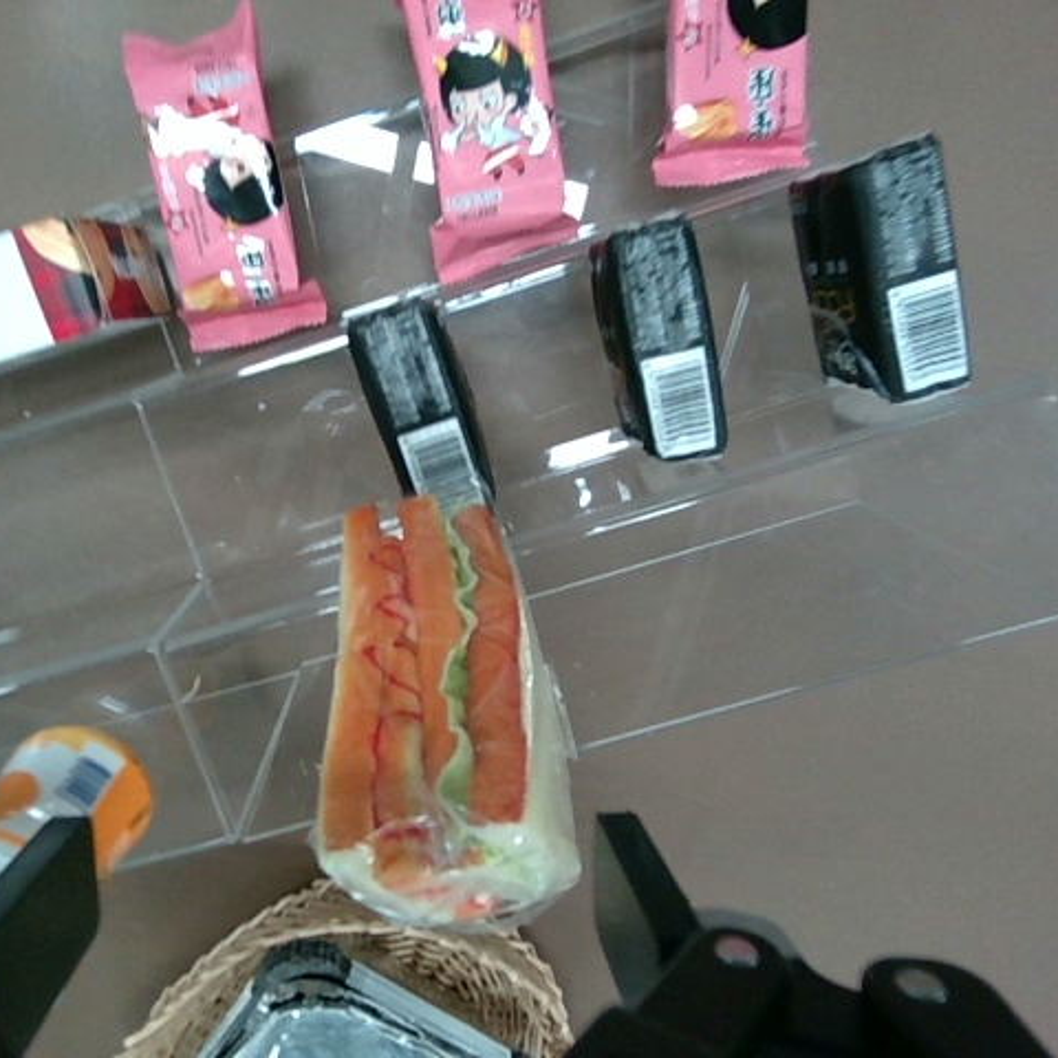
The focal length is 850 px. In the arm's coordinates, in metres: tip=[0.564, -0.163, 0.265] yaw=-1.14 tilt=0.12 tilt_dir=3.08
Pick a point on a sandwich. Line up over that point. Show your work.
Sandwich: at (433, 695)
Going straight down, the gripper lands at: (374, 719)
Offset right in the picture ≈ 0.013 m
Offset up in the picture ≈ 0.004 m
Picture right, in the arm's axes = (cos(yaw), sin(yaw)) = (cos(-1.14), sin(-1.14)) = (0.418, -0.909)
Picture up, in the arm's axes = (-sin(yaw), cos(yaw)) = (0.909, 0.418)
Move = offset right × picture right + offset up × picture up = 0.013 × (0.418, -0.909) + 0.004 × (0.909, 0.418) = (0.009, -0.010) m
Target = tip + move = (0.564, -0.163) + (0.009, -0.010) = (0.573, -0.173) m
Length of the move = √(0.009² + (-0.010)²) = 0.013 m
Lined up to begin with (within 0.02 m)? 0.013 < 0.02, so yes
